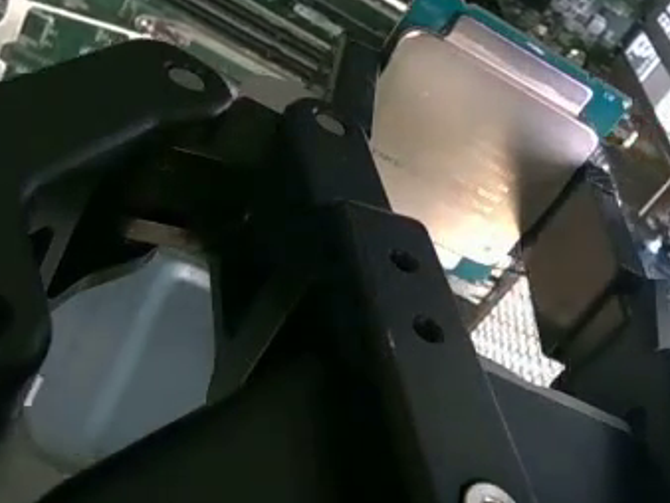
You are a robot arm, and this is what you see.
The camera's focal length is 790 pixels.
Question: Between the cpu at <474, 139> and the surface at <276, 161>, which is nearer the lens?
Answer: The surface at <276, 161>

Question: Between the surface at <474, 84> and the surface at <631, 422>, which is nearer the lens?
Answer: The surface at <631, 422>

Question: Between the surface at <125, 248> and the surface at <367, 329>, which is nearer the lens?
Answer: The surface at <367, 329>

